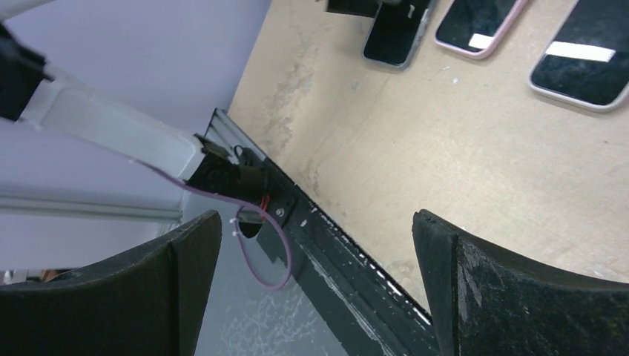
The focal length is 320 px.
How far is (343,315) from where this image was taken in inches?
16.53

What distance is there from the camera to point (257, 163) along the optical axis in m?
0.60

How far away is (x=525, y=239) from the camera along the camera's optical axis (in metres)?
0.29

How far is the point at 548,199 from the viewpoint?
0.932 ft

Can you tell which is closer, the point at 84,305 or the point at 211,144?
the point at 84,305

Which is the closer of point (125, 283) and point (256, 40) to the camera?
point (125, 283)

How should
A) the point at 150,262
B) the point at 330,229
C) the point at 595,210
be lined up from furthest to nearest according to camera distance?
1. the point at 330,229
2. the point at 595,210
3. the point at 150,262

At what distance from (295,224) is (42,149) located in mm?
531

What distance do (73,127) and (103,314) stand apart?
1.255ft

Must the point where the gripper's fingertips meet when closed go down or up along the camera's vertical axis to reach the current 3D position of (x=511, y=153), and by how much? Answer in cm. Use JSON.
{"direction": "up", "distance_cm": 4.5}

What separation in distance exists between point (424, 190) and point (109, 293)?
344mm

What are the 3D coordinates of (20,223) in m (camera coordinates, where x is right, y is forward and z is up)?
(-0.643, 0.682, -0.086)

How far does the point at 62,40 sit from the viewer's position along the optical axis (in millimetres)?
552

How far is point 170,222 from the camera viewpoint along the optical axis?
82.4cm

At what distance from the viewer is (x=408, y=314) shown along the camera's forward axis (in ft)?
1.19

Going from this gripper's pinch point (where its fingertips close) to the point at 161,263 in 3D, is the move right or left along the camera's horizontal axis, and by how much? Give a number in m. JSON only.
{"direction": "left", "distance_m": 0.044}

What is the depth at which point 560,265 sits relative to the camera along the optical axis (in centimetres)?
27.2

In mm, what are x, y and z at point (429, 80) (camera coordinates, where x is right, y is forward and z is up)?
(131, 384, 123)

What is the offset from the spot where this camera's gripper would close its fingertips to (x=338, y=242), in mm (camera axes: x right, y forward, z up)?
(27, 299, -67)

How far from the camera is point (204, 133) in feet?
2.60

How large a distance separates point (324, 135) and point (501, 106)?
25.0 cm

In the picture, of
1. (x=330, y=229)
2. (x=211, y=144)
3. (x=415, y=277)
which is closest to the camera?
(x=415, y=277)

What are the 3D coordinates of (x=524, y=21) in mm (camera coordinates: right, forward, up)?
(203, 317, 161)

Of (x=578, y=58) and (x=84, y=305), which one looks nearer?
(x=84, y=305)

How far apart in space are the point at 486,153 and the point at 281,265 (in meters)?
0.34

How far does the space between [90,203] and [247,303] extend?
45.4 centimetres

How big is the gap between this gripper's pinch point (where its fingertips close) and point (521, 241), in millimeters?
240
